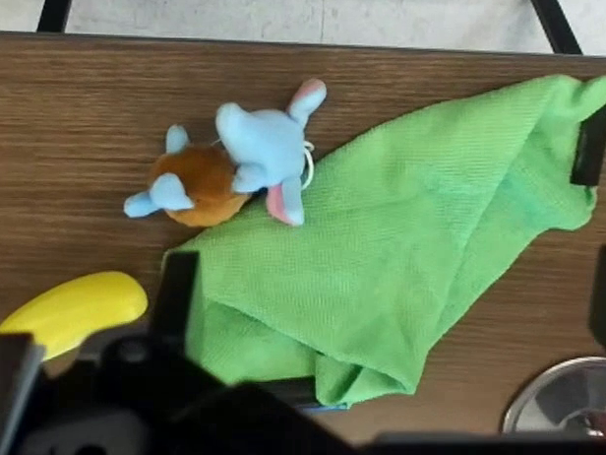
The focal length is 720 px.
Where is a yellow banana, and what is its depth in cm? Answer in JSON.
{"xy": [83, 312], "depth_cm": 37.9}
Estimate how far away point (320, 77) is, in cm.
37.0
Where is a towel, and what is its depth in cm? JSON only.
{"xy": [379, 233], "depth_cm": 37.2}
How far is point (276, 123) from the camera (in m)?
0.345
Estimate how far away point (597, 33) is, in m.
1.064
